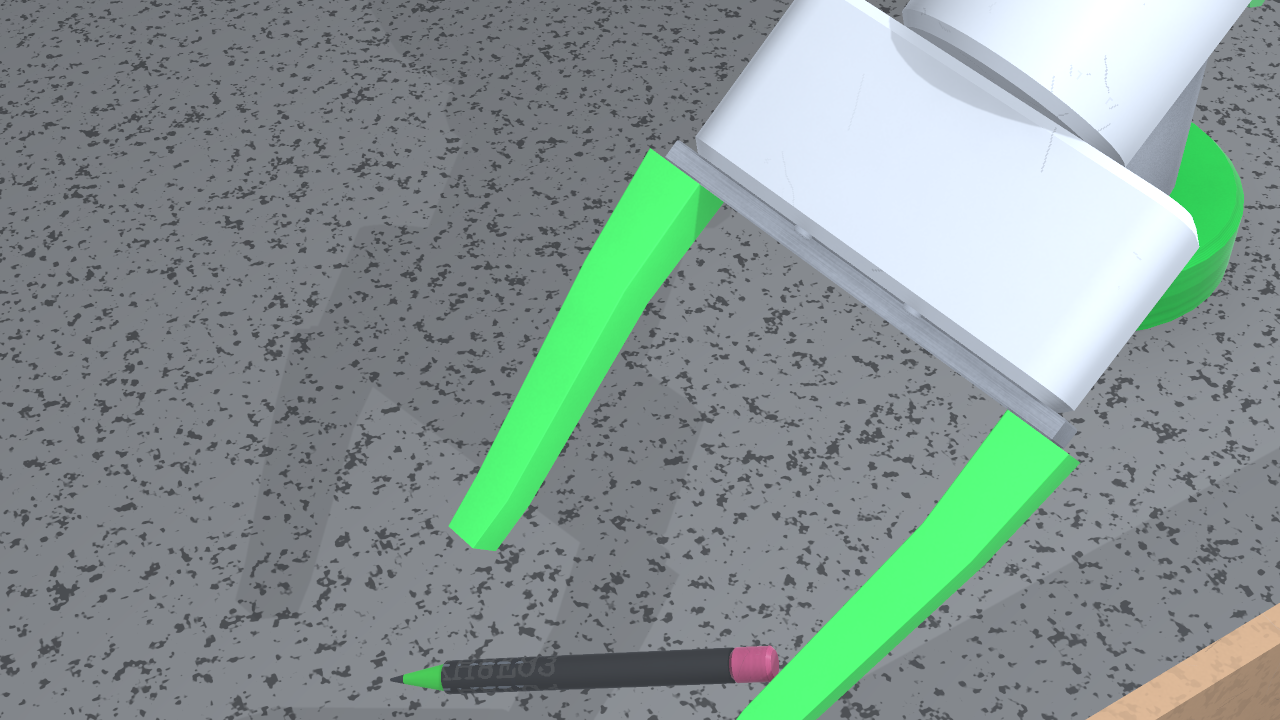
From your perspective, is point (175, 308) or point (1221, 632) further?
point (175, 308)

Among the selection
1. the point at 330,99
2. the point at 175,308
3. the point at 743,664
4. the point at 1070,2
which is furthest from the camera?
the point at 330,99

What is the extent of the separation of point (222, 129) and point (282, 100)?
0.111 ft

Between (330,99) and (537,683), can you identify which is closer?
(537,683)

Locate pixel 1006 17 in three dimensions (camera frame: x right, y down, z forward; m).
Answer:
(0.083, -0.077, 0.394)

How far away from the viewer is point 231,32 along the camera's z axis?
0.874m

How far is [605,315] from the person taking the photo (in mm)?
447

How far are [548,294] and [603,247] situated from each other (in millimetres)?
279

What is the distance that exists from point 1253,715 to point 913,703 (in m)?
0.185

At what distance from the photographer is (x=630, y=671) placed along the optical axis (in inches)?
17.05

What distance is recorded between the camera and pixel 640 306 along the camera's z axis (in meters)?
0.458

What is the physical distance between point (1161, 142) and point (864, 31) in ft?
0.978

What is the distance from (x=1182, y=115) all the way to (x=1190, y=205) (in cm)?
4.9

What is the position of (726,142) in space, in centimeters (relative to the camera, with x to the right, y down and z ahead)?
(2.1, -5.4, 43.2)

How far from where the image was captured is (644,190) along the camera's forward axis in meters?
0.447

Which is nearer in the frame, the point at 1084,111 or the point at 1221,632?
the point at 1084,111

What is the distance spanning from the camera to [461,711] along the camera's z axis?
57.4 centimetres

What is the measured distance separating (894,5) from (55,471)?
47.8 centimetres

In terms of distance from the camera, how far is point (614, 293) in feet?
1.465

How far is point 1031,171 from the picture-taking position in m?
0.402

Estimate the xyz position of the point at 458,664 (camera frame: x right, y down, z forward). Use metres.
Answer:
(-0.047, 0.079, 0.452)

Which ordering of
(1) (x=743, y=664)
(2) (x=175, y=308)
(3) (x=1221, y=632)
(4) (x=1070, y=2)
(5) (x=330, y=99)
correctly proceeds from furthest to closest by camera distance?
1. (5) (x=330, y=99)
2. (2) (x=175, y=308)
3. (3) (x=1221, y=632)
4. (1) (x=743, y=664)
5. (4) (x=1070, y=2)

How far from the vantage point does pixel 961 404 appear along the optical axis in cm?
67.9
